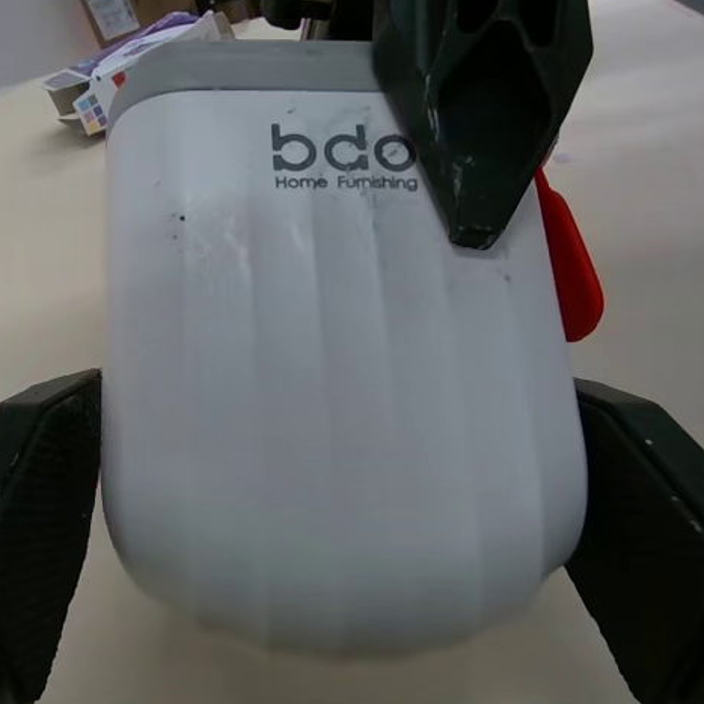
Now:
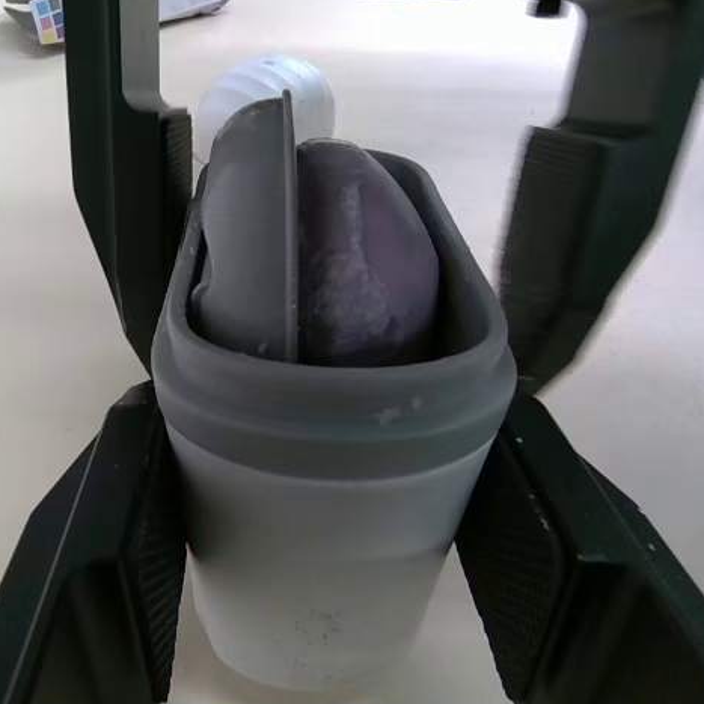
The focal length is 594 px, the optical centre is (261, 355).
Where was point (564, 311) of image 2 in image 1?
moved
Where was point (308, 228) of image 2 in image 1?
moved
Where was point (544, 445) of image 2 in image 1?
on the gripper
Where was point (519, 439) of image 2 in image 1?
on the gripper
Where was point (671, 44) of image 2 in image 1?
out of view
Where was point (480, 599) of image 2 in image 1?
on the gripper
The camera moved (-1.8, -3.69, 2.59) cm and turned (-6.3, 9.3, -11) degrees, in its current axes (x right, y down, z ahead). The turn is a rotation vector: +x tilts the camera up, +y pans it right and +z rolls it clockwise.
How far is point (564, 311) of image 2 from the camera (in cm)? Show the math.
In image 1: it moved, so can't triangulate
Estimated depth ~ 8.2 cm
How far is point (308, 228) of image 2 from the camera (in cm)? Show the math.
In image 1: it moved, so can't triangulate
Estimated depth ~ 6.8 cm
